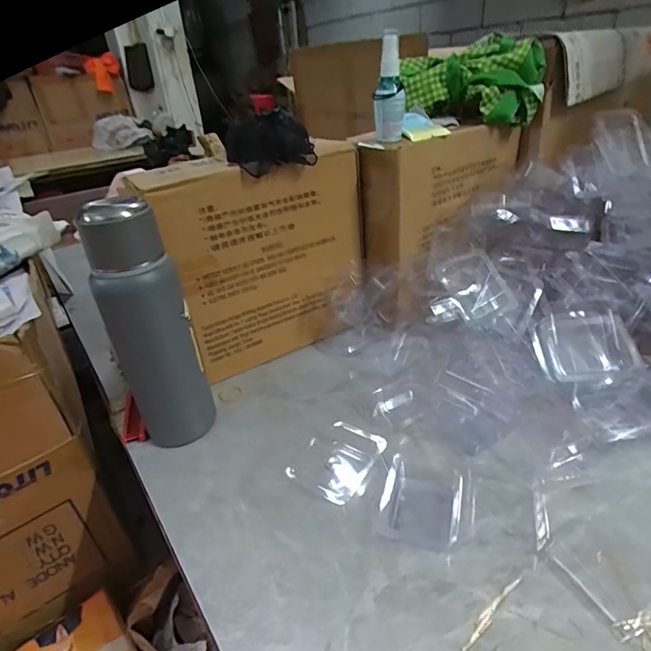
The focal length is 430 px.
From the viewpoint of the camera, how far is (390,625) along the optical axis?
13.00 inches

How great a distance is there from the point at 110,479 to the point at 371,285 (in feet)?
2.625

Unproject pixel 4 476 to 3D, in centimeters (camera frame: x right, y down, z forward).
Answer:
(-37.8, 17.8, 51.2)

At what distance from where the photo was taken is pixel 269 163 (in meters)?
0.519

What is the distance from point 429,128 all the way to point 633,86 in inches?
16.73

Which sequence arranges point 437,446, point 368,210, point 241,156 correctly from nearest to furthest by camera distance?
point 437,446, point 241,156, point 368,210

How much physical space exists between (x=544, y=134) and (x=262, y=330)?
0.526 metres

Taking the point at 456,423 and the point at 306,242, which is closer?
the point at 456,423

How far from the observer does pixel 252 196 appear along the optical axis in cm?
51.2

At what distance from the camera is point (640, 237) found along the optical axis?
569 mm

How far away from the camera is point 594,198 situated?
2.014 feet

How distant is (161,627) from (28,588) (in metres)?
0.188

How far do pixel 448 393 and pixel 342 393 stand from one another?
13.5 centimetres

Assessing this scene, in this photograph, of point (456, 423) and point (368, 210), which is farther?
point (368, 210)

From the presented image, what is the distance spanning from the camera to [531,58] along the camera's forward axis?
1.942 feet

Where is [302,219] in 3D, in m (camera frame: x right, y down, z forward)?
(-0.030, -0.138, 0.566)

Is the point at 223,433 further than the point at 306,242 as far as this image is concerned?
No

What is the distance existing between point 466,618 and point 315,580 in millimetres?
121

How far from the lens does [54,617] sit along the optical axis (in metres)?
0.632

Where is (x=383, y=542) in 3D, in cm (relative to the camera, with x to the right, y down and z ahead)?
(5.2, 19.3, 38.7)

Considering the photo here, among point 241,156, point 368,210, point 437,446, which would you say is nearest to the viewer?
point 437,446

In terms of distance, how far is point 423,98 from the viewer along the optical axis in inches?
25.30

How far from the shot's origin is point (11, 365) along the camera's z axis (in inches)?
18.77
